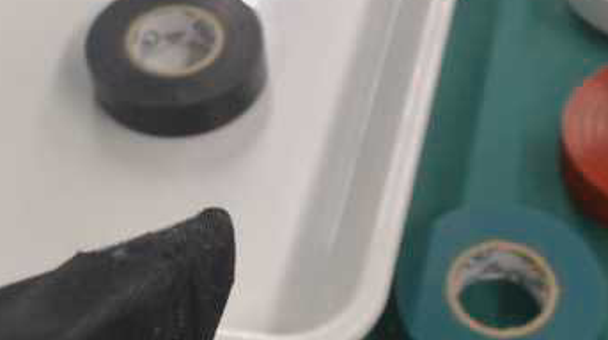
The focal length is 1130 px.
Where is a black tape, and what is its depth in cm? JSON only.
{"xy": [176, 50], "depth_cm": 44.1}
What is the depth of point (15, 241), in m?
0.39
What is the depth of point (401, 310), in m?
0.36
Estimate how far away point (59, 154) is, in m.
0.42
